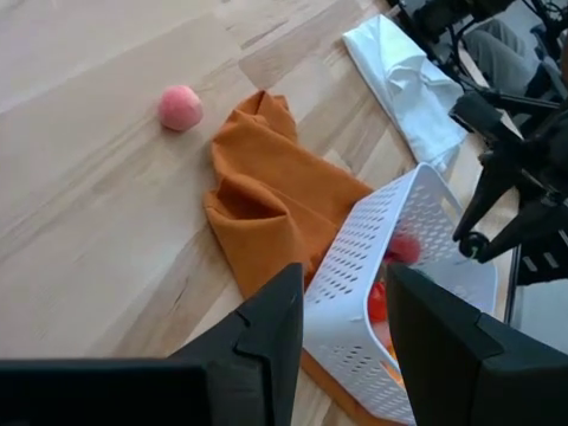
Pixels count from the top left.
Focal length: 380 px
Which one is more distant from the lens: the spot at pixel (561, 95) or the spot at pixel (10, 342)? Probably the spot at pixel (561, 95).
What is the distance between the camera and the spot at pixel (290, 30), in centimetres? 44.0 centimetres, roughly.
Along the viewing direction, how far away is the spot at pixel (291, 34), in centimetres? About 43.9 centimetres from the camera.
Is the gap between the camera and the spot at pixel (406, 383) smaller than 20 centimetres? yes
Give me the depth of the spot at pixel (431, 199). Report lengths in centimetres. I'd estimate 36.9 centimetres.
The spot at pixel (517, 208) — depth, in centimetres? 67.7 centimetres from the camera.
